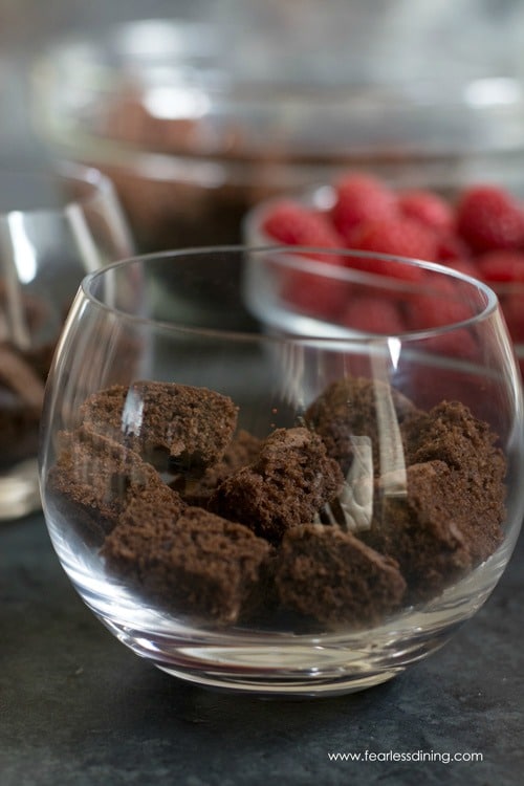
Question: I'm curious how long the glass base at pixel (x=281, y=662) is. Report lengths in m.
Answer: I'd put the glass base at pixel (x=281, y=662) at 0.055 m.

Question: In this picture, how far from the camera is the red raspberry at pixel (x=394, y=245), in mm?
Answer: 454 mm, roughly.

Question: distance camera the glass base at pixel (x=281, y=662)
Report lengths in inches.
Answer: Approximately 12.2 in.

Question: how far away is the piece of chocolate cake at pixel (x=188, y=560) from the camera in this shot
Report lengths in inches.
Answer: Somewhere near 11.9 in.

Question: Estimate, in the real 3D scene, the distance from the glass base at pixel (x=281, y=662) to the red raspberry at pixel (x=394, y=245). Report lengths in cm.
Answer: About 16.7 cm, straight-line.

